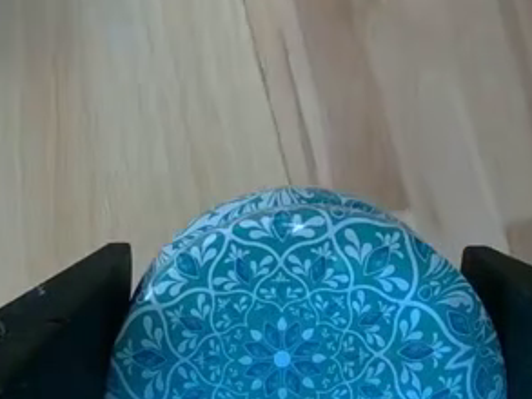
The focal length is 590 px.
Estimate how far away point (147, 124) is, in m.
0.18
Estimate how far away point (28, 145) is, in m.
0.18
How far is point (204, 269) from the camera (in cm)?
8.2
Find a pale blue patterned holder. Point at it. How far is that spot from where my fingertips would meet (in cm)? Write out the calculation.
Where the fingertips would meet: pixel (303, 287), depth ≈ 11.0 cm
Pale blue patterned holder: pixel (307, 389), depth ≈ 8.3 cm
Forward = object depth − fingertip depth = 8.3 − 11.0 = -2.7 cm
Right of the fingertips ≈ -0.2 cm
Down from the fingertips ≈ 1.0 cm
Distance = √(forward² + right² + down²) = √((-2.7)² + (-0.2)² + 1.0²) = 2.9 cm
